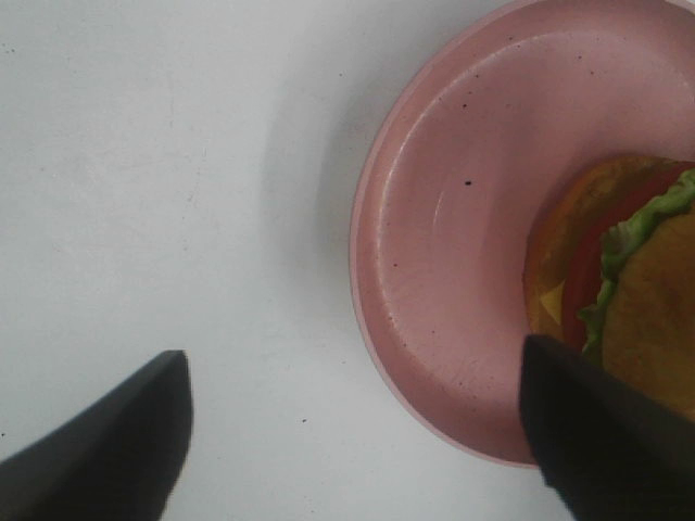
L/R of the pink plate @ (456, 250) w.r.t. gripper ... right
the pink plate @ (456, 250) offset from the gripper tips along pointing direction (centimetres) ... 11.7
